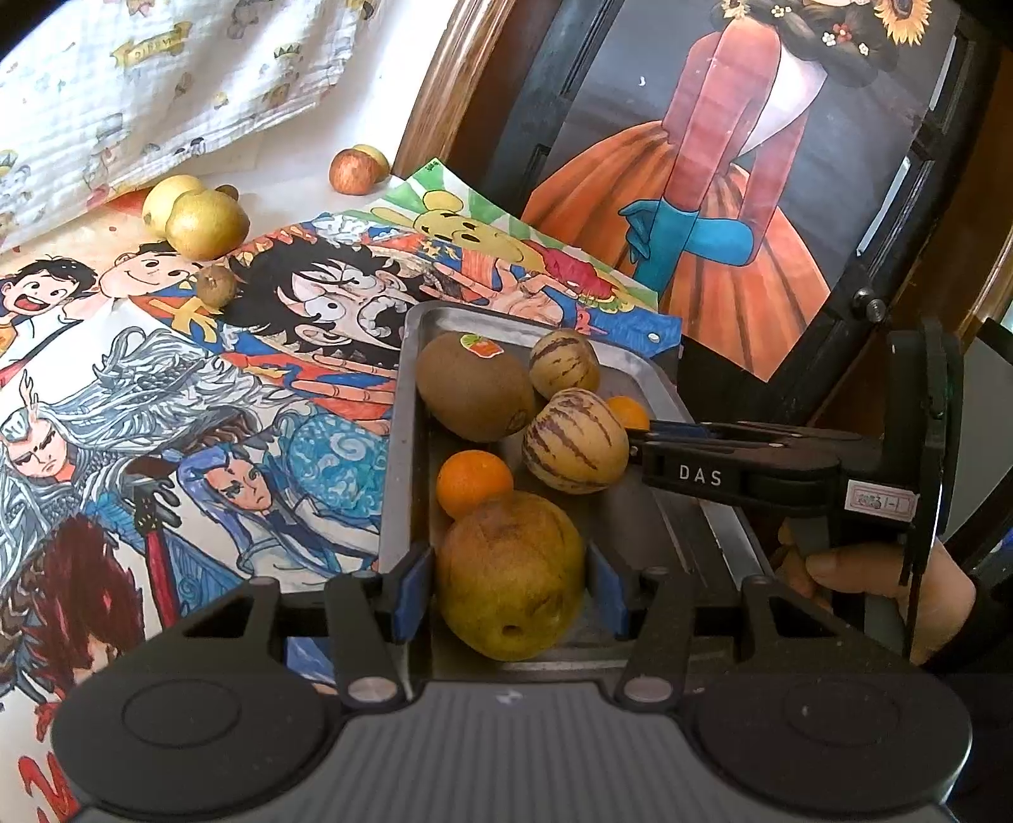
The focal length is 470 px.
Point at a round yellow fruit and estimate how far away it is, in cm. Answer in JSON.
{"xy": [575, 447], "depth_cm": 20.6}
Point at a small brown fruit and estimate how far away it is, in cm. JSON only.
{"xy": [216, 281], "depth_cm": 22.8}
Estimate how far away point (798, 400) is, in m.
0.866
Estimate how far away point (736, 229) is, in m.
0.714
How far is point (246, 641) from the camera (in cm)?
6.5
